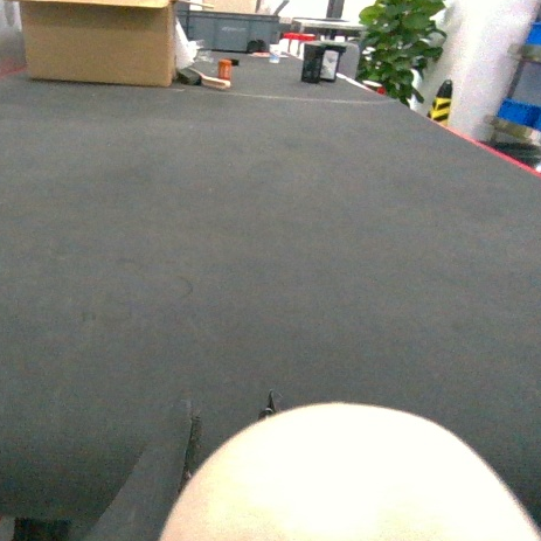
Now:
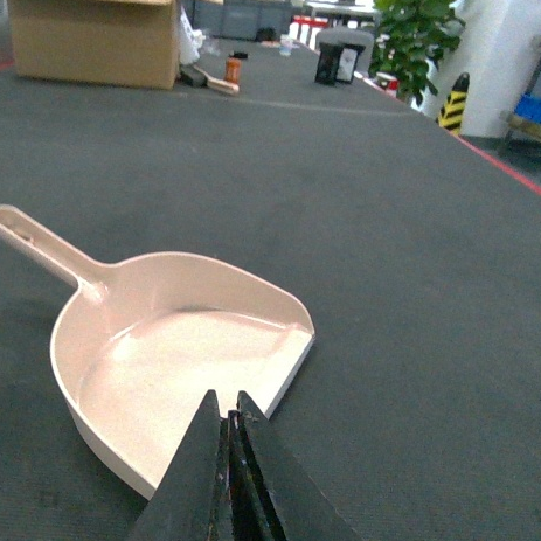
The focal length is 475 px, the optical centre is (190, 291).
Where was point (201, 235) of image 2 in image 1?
[198, 179]
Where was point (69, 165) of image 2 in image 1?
[82, 136]
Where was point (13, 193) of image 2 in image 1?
[36, 154]
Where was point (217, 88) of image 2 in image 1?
[211, 85]
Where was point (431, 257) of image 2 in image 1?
[394, 193]
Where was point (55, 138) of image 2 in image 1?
[68, 119]
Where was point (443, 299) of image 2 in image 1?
[400, 217]
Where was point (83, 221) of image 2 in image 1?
[98, 170]
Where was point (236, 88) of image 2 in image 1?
[228, 83]
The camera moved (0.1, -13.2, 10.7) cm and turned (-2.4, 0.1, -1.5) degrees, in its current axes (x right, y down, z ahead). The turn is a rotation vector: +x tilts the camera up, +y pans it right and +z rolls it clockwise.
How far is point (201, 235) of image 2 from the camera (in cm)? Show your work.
In image 1: (198, 179)
Lens distortion: small
Without the rotation = (198, 179) rotated by (2.4, -0.1, 1.5) degrees = (200, 158)
Parallax in y = 158 - 235 = -77 px
Pixels from centre = 158 - 291 = -133 px
Depth = (focal length · move down - pixels from centre · move ahead) / parallax = (475 · (-13.2) - (-133) · 10.7) / (-77) = (-6270 - (-1423.1)) / (-77) = -4846.9 / (-77) = 62.9 cm
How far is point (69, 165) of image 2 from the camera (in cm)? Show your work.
In image 1: (82, 136)
Lens distortion: small
Without the rotation = (82, 136) rotated by (2.4, -0.1, 1.5) degrees = (84, 111)
Parallax in y = 111 - 165 = -54 px
Pixels from centre = 111 - 291 = -180 px
Depth = (focal length · move down - pixels from centre · move ahead) / parallax = (475 · (-13.2) - (-180) · 10.7) / (-54) = (-6270 - (-1926)) / (-54) = -4344 / (-54) = 80.4 cm
